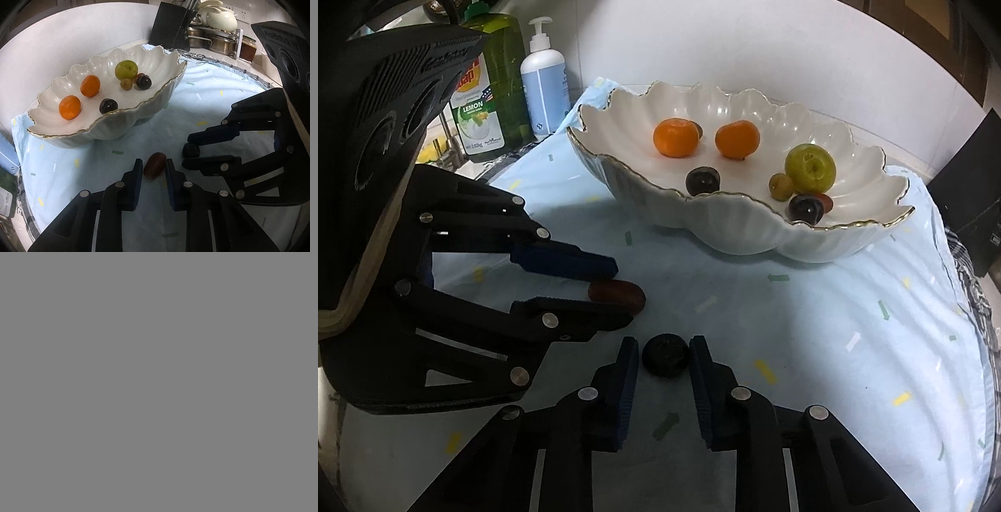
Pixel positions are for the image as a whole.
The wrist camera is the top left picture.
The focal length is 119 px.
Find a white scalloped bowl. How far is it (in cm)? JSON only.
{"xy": [135, 109], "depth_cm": 9.6}
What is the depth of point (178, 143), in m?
0.142
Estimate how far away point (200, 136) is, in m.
0.123
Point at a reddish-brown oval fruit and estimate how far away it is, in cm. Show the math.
Pixel: (155, 168)
Edge pixels: (149, 179), (161, 152)
Span in the image = √((161 − 149)² + (179 − 152)²) = 30 px
Physical span ≈ 3.1 cm
Distance = focal length × physical span / span in the image = 119 × 3.1 / 30 = 12.3 cm
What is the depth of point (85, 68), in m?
0.237
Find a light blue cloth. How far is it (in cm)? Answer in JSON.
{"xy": [203, 96], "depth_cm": 19.6}
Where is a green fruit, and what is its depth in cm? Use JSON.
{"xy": [126, 69], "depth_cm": 20.3}
